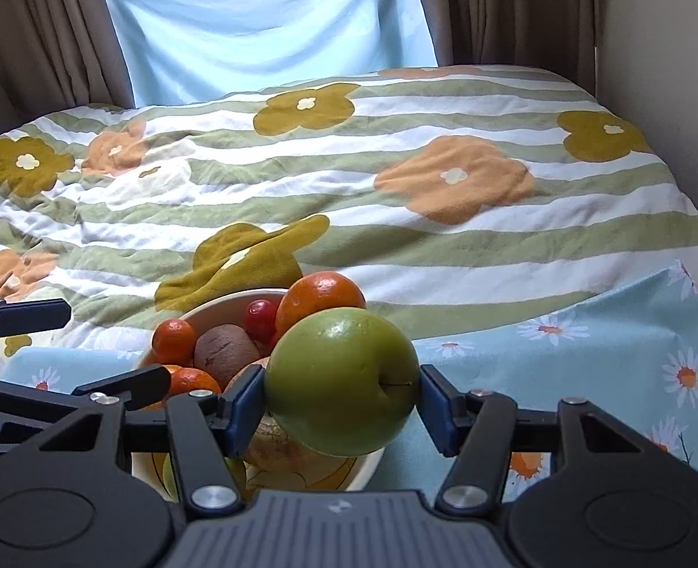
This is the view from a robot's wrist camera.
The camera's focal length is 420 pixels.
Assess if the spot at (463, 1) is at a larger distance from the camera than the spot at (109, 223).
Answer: Yes
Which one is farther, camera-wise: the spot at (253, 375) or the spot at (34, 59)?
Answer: The spot at (34, 59)
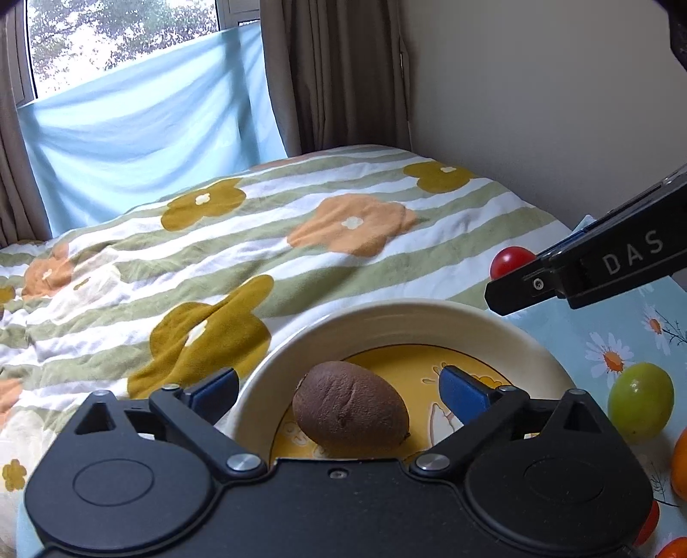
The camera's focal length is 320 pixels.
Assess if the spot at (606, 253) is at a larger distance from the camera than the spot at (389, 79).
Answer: No
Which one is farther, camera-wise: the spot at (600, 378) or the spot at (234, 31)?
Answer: The spot at (234, 31)
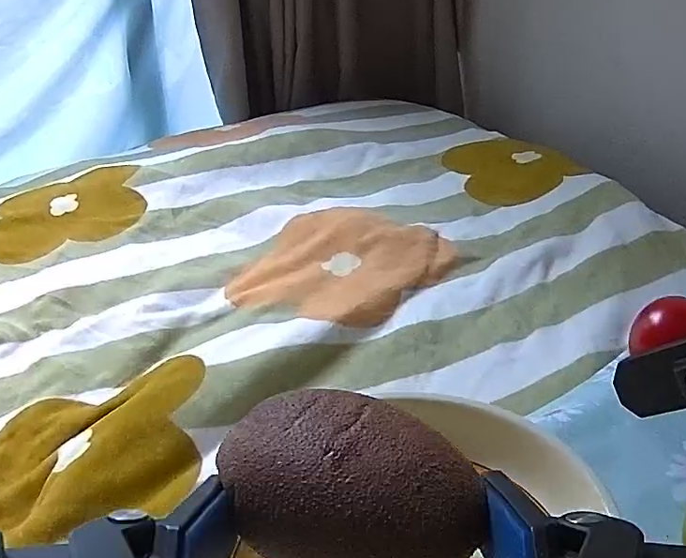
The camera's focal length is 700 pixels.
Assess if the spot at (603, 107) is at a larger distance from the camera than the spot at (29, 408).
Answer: Yes
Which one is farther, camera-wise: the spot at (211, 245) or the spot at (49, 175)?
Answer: The spot at (49, 175)
